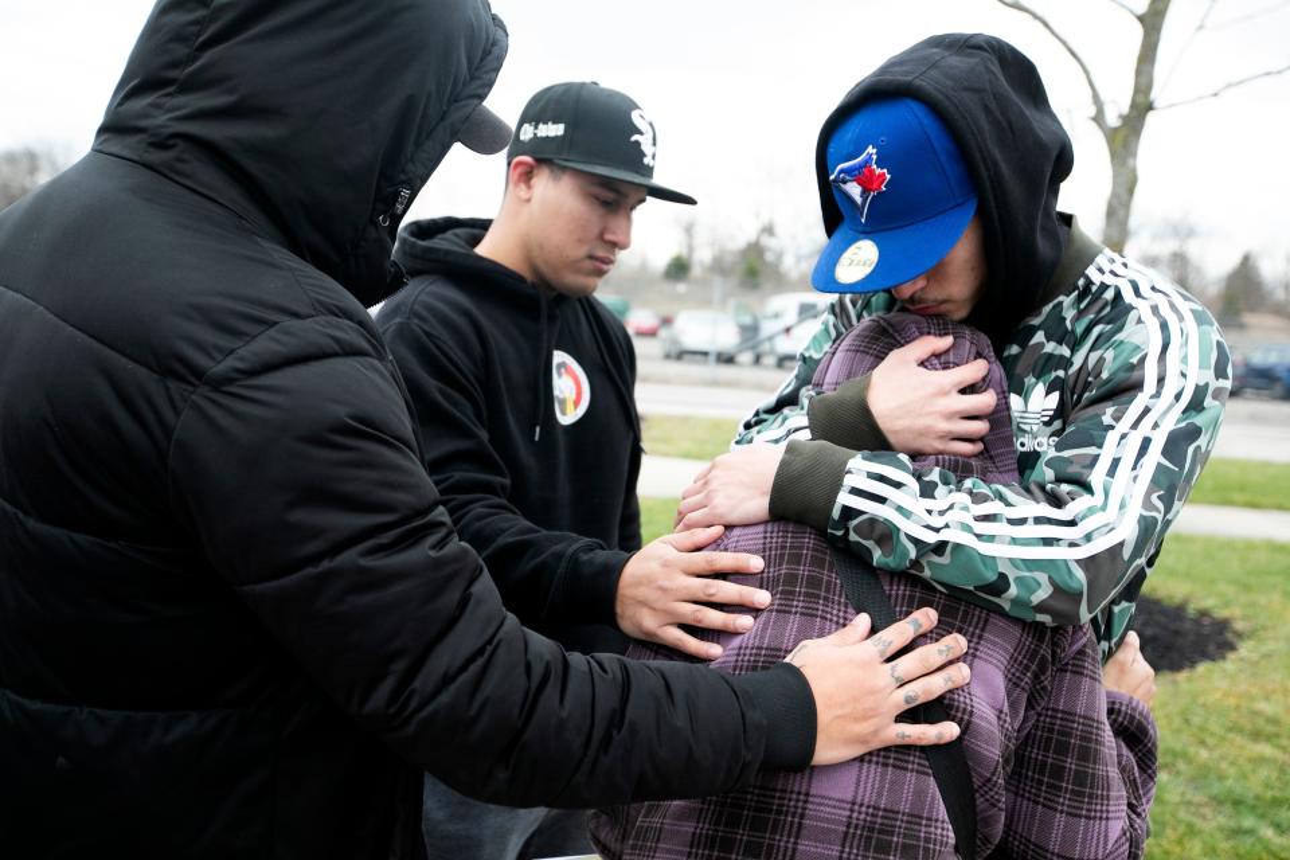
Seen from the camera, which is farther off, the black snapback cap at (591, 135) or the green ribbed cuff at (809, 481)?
The black snapback cap is the more distant one.

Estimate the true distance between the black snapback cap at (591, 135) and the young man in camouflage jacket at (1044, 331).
Around 2.8ft, point to point.

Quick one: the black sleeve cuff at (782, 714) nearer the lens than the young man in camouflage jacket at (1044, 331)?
yes

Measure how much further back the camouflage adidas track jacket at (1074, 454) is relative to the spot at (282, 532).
Approximately 0.8ft.

